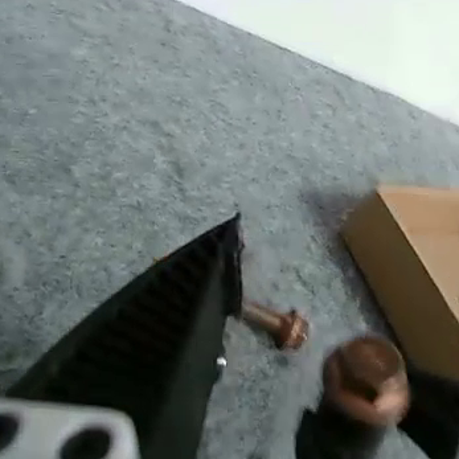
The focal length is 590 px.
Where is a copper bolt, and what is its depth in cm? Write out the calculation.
Position in the image: (287, 328)
Edges: (252, 302), (303, 342)
Span in the image = √((303 - 252)² + (342 - 302)²) = 65 px
Physical span ≈ 2.9 cm
Depth = focal length · physical span / span in the image = 590 · 2.9 / 65 = 26.3 cm
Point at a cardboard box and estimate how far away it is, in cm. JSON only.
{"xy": [410, 240], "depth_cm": 32.2}
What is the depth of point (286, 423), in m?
0.247
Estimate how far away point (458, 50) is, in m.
0.558
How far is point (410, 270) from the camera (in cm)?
31.8
